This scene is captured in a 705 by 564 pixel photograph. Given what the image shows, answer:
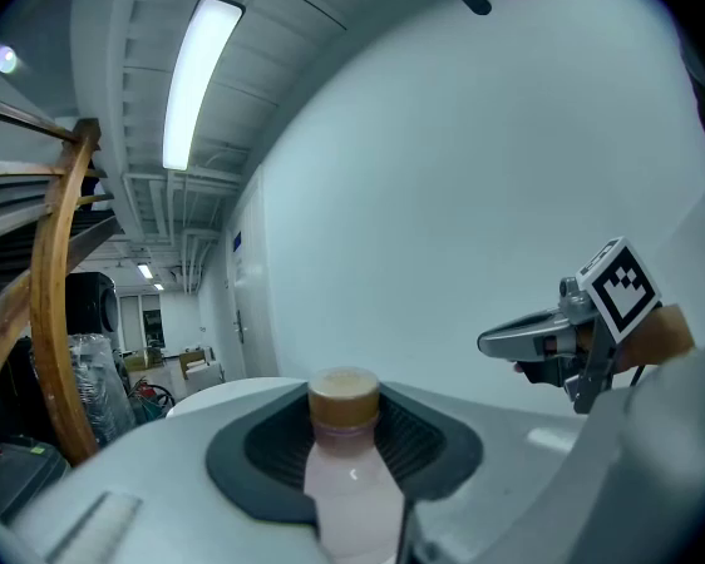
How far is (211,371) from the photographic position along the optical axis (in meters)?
2.573

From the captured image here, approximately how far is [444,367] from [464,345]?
0.080 meters

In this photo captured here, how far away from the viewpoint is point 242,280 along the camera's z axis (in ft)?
4.614

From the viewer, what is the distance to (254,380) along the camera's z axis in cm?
79.2

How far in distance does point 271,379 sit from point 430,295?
2.644 feet

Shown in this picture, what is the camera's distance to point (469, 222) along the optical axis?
0.382m

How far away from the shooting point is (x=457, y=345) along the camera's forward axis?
1.344 ft

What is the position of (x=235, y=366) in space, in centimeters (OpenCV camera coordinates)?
(-139.7, 101.3, 190.8)

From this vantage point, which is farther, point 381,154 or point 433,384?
point 381,154

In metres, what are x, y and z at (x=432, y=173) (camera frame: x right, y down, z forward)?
(0.201, -0.272, 0.426)

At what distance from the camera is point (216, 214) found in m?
1.847

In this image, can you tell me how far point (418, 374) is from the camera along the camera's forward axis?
0.475 meters

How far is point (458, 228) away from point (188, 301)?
14.447 ft

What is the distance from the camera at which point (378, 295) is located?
55.8 cm

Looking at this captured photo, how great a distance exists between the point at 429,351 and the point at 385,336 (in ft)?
0.447

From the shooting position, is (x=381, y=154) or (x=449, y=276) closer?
(x=449, y=276)

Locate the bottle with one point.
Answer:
[345,480]

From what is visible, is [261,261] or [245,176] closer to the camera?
[261,261]
